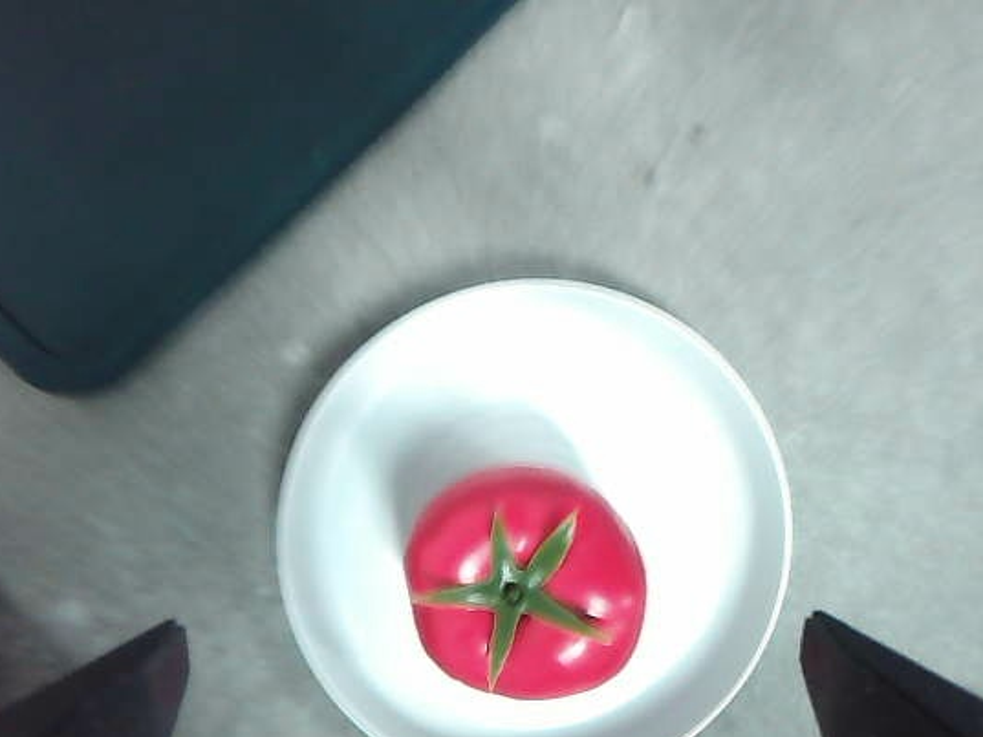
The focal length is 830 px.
the tomato at <524, 567> distance from fingertips - 0.128 m.
gripper advance to level with the plate at <568, 375> - 0.190 m.
the plate at <568, 375> side relative to gripper (left/right) - Right.
